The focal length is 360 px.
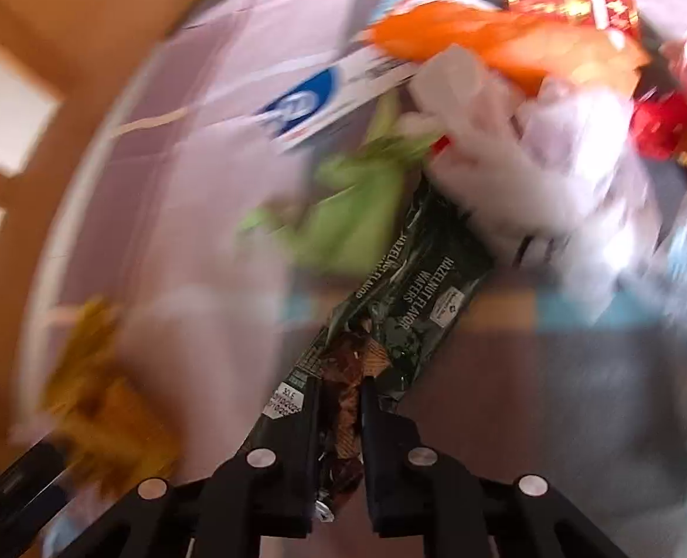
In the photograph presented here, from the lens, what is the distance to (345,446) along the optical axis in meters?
0.106

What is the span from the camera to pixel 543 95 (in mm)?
99

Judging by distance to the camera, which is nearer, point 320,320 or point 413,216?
point 413,216

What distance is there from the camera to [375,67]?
0.188m

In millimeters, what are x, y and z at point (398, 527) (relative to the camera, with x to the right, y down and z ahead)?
(12, 51, 61)

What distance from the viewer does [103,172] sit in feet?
0.997

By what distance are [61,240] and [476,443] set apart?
40.0cm

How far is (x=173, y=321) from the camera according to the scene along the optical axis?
0.205 metres

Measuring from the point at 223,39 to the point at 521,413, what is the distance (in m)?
0.452

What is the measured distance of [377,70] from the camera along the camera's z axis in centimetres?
18.7

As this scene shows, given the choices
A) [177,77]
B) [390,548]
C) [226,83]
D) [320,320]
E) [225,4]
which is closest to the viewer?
[390,548]

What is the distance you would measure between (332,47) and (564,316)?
0.257 m

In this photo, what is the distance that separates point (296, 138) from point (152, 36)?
39.6 centimetres

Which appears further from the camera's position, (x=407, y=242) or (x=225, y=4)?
(x=225, y=4)

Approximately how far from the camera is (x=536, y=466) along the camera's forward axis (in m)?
0.115

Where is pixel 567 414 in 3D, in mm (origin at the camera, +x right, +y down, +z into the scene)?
(91, 53, 117)

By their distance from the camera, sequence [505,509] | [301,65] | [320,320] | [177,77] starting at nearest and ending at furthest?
1. [505,509]
2. [320,320]
3. [301,65]
4. [177,77]

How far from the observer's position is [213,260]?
0.685 feet

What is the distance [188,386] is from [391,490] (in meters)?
0.154

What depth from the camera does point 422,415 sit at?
14.0cm

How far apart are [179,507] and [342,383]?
0.067m

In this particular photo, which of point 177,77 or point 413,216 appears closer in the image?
point 413,216

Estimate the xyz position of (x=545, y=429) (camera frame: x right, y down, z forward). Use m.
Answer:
(0.081, 0.059, 0.119)
